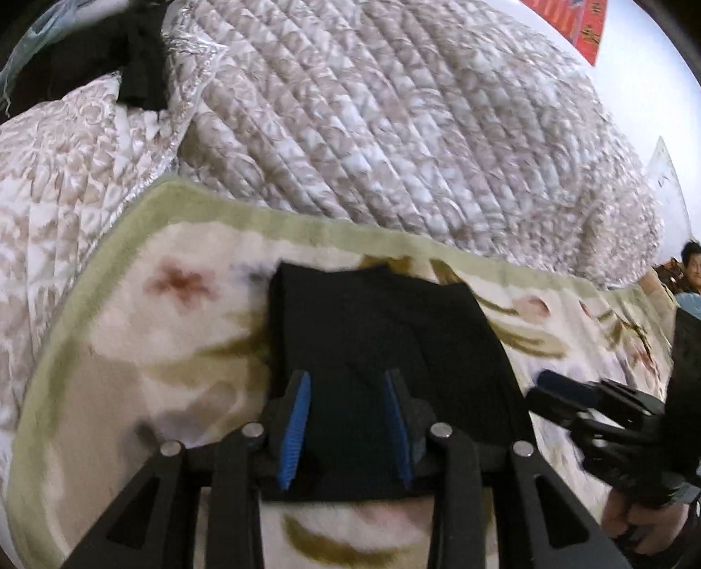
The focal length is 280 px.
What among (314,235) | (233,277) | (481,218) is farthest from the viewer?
(481,218)

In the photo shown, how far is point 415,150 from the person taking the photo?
1.265ft

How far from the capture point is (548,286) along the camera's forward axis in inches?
17.70

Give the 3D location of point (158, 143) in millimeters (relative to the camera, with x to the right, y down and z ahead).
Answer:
(-255, -195, 275)

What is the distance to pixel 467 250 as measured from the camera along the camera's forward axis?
1.588 ft

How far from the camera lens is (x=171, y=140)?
0.28 m

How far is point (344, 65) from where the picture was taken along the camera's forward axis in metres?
0.30

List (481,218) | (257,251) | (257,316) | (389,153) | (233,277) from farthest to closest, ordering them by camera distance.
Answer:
1. (481,218)
2. (389,153)
3. (257,251)
4. (233,277)
5. (257,316)

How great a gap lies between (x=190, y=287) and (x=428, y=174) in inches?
14.46

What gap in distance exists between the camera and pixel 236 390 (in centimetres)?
17.4

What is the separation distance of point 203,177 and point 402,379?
38.9cm

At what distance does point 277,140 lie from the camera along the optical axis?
335 mm

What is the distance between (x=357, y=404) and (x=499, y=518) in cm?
12.9

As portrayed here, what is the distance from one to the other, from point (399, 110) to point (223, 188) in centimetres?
28.2

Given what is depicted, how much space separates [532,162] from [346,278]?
1.327ft

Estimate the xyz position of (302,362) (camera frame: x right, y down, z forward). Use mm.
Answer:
(-32, 51, 179)

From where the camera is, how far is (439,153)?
0.39m

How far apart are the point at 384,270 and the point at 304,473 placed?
20.7cm

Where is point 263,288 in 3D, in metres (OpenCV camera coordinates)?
(-0.082, 0.003, 0.256)

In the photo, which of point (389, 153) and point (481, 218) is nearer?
point (389, 153)

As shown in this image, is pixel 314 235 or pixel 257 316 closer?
pixel 257 316

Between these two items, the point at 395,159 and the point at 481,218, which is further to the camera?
the point at 481,218

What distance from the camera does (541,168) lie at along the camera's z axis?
0.38 metres
